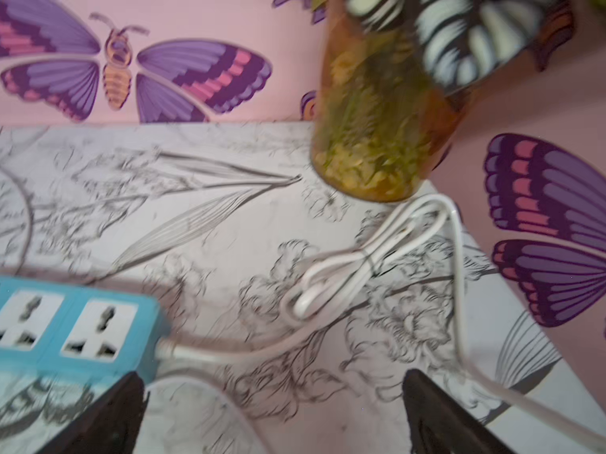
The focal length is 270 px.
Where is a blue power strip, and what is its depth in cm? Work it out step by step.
Pixel: (83, 334)
Edges: (25, 371), (38, 281)
Size in the image = √((38 - 25)² + (371 - 281)²) = 91 px
Real size ≈ 5.6 cm
Distance = focal length × real size / size in the image = 270 × 5.6 / 91 = 16.6 cm
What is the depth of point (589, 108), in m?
0.21
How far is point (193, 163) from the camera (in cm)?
32.2
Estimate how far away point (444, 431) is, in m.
0.07
